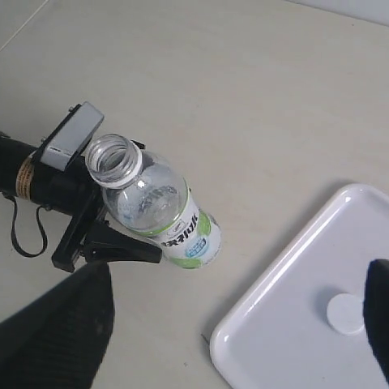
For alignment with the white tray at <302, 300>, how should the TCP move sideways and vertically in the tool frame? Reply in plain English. 0.075 m right and 0.202 m down, roughly.
